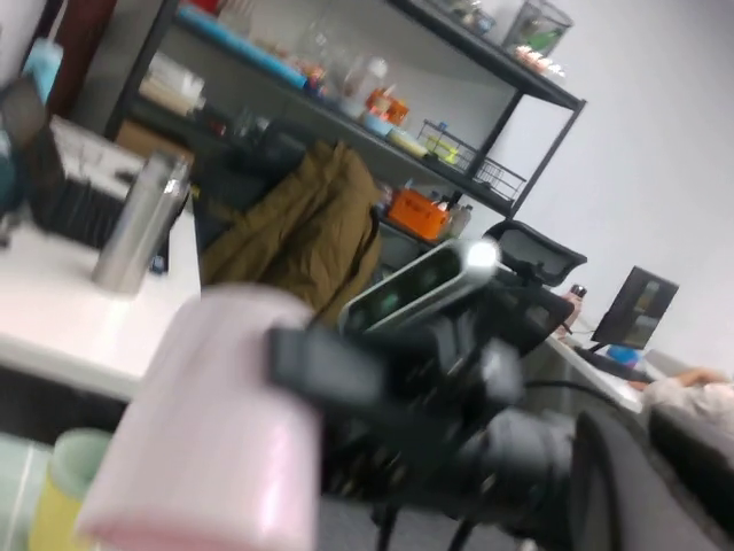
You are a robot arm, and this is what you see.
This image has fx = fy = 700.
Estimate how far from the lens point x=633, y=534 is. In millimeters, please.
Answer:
About 79 millimeters.
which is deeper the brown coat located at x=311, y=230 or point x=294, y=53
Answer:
Point x=294, y=53.
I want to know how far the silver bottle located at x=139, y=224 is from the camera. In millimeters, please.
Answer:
About 1130 millimeters.
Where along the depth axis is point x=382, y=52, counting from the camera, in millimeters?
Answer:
About 2816 millimeters.
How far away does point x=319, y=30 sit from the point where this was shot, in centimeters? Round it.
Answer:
About 270 centimeters.
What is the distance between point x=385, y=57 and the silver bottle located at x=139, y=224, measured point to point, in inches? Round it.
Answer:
About 76 inches.
